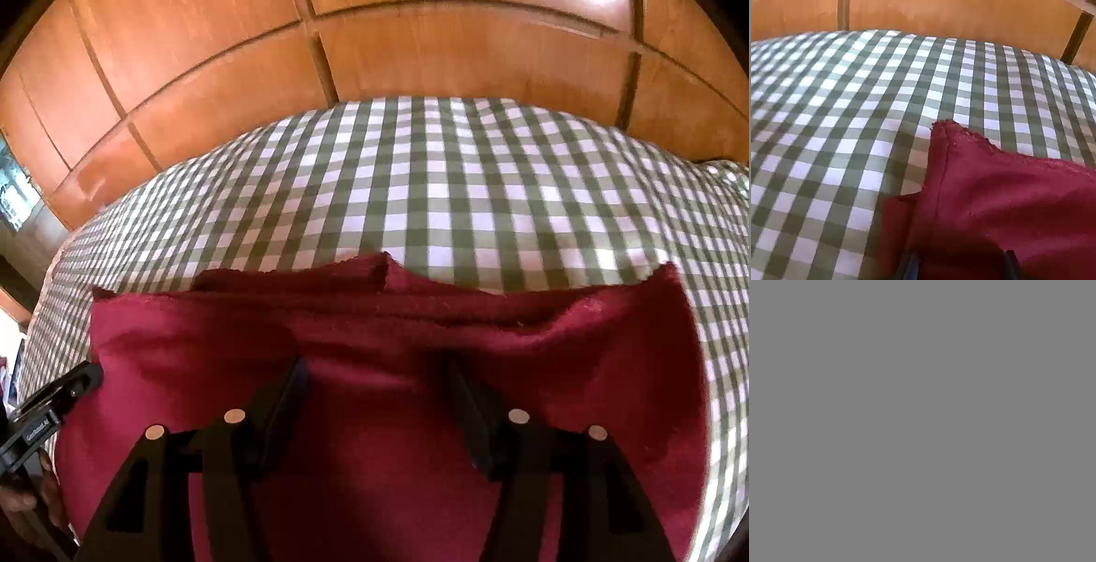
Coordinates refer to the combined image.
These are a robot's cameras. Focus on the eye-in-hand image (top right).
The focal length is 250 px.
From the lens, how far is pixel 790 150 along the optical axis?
181mm

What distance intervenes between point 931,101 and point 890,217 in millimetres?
128

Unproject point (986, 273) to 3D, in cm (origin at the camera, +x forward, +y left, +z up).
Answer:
(11.5, -3.2, -6.9)

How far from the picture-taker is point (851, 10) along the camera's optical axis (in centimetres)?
39.2

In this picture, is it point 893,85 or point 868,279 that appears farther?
point 893,85

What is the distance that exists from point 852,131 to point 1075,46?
1.271ft

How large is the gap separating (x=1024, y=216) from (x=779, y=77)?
29.1 centimetres

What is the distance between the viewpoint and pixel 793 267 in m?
0.116

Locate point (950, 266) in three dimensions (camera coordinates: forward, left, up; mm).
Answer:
(119, -13, -65)

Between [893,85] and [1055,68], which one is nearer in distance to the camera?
[893,85]

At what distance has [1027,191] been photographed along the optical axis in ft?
0.484

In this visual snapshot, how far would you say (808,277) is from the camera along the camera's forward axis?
11.3 centimetres

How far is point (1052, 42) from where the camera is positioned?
0.372m

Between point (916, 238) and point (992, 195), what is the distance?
0.052 meters

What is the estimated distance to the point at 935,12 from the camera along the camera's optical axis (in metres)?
0.382

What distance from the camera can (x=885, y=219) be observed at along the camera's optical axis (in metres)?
0.141

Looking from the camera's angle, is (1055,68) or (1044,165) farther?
(1055,68)
